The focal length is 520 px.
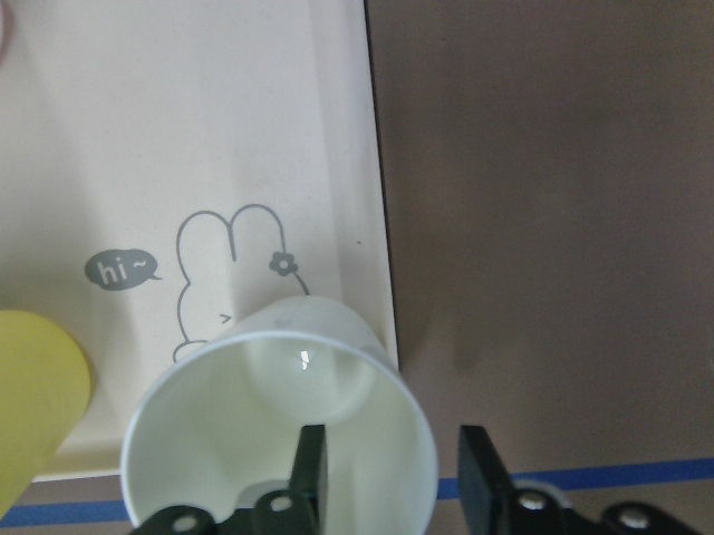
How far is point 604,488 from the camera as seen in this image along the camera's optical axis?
0.721ft

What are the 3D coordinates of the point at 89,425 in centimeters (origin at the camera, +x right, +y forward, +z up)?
(-11.1, 21.2, -6.4)

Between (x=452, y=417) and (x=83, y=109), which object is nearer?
(x=83, y=109)

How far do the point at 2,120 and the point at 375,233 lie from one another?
14.4 cm

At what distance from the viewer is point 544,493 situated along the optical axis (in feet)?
0.376

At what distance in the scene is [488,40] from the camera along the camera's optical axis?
0.615 ft

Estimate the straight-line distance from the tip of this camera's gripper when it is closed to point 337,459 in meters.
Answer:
0.036

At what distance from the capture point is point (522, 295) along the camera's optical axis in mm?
205

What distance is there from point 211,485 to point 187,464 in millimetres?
12

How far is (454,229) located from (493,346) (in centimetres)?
5.0

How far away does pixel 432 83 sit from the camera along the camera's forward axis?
0.190m

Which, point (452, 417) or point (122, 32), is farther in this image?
point (452, 417)

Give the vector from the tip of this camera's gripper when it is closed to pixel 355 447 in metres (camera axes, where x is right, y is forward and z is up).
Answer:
(-0.014, 0.028, -0.007)

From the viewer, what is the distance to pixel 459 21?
186mm

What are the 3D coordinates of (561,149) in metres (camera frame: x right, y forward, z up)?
(0.076, 0.195, 0.045)

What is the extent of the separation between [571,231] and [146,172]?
164 millimetres

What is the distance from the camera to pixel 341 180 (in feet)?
0.636

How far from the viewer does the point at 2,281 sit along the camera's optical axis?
0.201 meters

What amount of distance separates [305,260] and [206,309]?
0.143ft

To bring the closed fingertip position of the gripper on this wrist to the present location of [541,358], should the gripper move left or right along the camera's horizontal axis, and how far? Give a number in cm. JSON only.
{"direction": "right", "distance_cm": 6.1}

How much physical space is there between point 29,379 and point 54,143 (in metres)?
0.087

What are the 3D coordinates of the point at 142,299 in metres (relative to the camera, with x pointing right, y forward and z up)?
(-0.085, 0.203, -0.012)

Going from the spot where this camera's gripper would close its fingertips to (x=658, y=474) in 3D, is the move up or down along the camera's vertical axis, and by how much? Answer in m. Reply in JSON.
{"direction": "down", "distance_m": 0.029}

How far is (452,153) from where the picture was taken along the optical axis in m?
0.195

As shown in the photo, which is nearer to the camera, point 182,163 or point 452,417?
point 182,163
